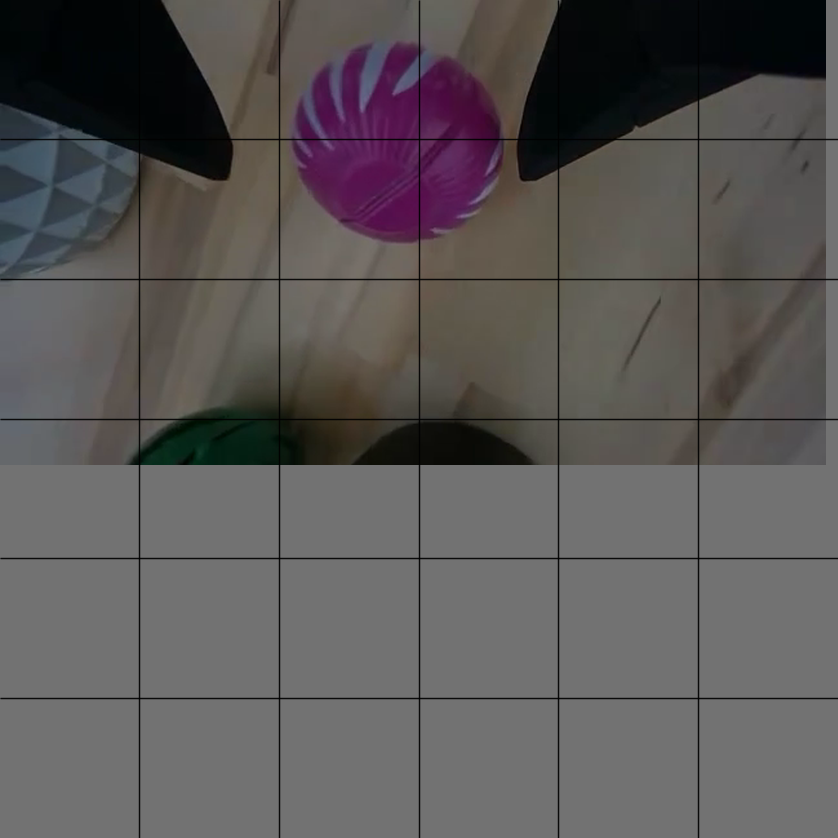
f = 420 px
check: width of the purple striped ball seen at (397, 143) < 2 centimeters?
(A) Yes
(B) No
(B) No
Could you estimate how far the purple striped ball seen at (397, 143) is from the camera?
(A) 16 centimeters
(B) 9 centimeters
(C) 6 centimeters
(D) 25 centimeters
(B) 9 centimeters
